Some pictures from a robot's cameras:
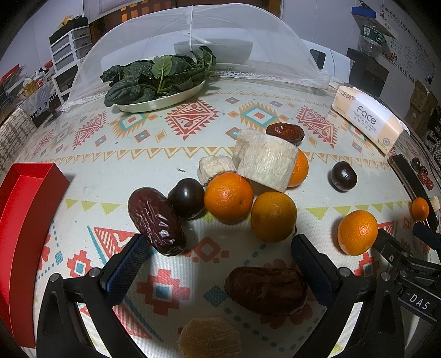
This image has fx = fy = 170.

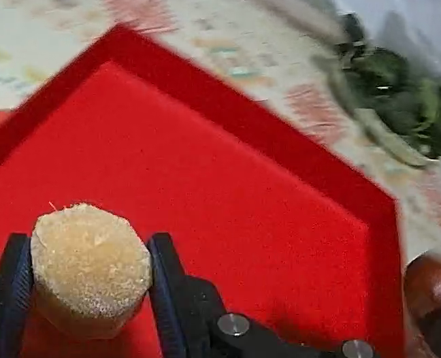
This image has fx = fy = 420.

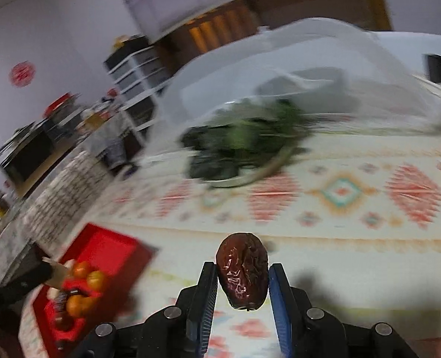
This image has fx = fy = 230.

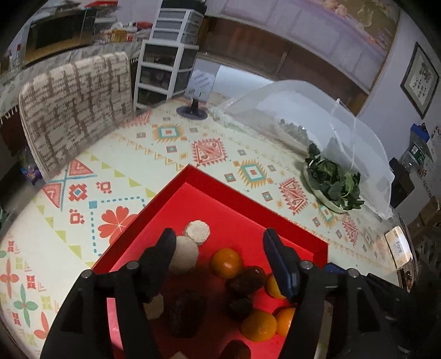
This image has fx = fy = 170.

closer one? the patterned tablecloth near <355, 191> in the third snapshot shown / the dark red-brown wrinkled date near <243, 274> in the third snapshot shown The dark red-brown wrinkled date, by the look of it.
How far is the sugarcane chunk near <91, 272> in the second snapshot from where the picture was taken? The depth is 9.9 centimeters.
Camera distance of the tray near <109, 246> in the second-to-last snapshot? Depth: 37.1 centimeters.
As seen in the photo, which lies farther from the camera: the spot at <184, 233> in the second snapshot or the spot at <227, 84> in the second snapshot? The spot at <227, 84> in the second snapshot, it's more distant.
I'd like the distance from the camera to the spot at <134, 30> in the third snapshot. Depth: 138.5 centimeters.
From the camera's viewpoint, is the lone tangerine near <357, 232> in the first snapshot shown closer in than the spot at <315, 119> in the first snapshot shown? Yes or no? Yes.
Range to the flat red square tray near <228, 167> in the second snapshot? Somewhere near 26.2 centimeters.
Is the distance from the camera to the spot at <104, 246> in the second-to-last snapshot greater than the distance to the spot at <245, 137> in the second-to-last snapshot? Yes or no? Yes.
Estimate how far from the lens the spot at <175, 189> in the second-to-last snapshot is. Depth: 42.5 centimeters.
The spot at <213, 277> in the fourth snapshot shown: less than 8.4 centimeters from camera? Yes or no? No.
